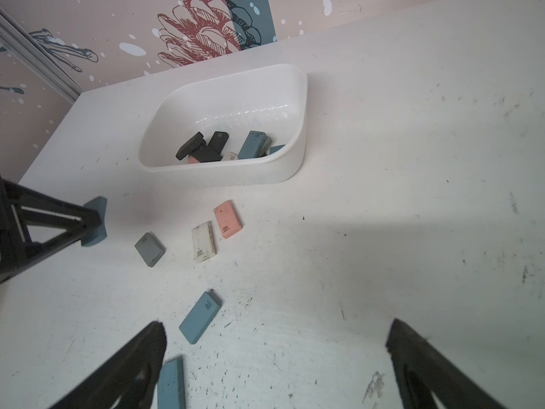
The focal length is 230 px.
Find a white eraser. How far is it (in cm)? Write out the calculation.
Location: (202, 233)
Edge pixels: (199, 225), (205, 259)
Size in the image = √((205 − 199)² + (259 − 225)²) = 35 px
Actual size ≈ 4.5 cm
Distance from the camera = focal length × actual size ÷ size in the image = 230 × 4.5 ÷ 35 = 29.6 cm
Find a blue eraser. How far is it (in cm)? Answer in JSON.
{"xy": [206, 307], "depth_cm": 25.4}
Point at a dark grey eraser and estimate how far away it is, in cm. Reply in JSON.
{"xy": [150, 249], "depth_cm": 31.5}
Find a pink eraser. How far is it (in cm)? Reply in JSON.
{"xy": [224, 212], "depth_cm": 30.6}
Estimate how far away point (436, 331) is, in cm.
19.5
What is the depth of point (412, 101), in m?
0.309
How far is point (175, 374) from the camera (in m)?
0.232
